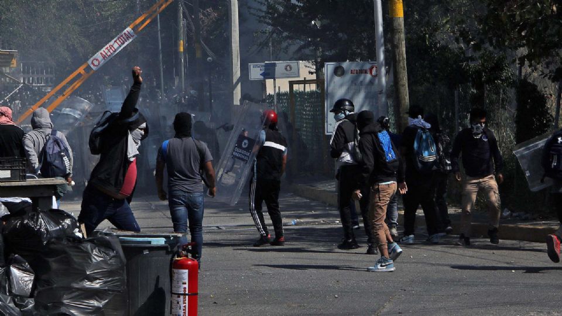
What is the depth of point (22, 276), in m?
11.719
